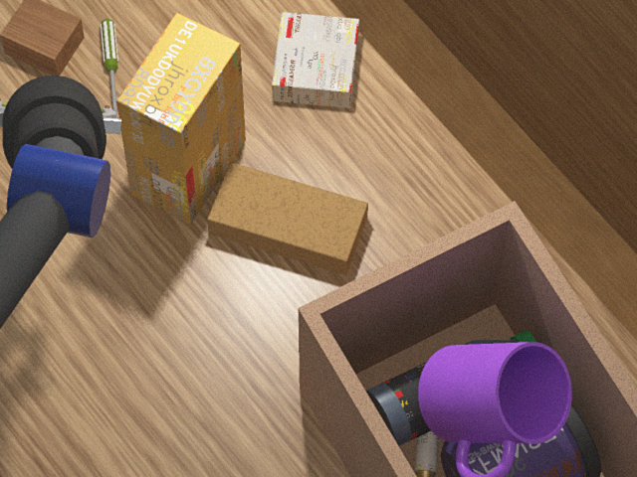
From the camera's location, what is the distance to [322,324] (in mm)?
1865

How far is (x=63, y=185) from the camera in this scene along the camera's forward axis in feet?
5.50

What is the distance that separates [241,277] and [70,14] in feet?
0.98

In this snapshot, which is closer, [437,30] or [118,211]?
[118,211]

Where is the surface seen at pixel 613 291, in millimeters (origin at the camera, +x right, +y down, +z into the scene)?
(355, 64, 2834)

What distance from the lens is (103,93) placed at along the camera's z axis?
2.15m

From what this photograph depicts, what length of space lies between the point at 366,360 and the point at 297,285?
103mm

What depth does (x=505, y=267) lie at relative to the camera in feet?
6.49

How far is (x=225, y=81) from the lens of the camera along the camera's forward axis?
1.99 meters

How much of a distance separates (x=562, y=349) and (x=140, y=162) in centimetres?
40.0

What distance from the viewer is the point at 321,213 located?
2063 mm

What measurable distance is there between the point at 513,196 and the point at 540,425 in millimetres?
1052

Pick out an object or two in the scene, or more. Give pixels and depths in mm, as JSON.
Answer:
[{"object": "screwdriver", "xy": [109, 54], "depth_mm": 2154}, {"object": "block", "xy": [42, 36], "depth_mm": 2137}]

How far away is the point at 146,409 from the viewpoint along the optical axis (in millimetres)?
2015

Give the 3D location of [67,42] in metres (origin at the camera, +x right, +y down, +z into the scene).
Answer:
(-0.228, -0.179, 2.138)

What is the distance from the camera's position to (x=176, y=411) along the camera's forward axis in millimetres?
2014

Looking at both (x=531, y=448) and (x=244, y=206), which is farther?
(x=244, y=206)
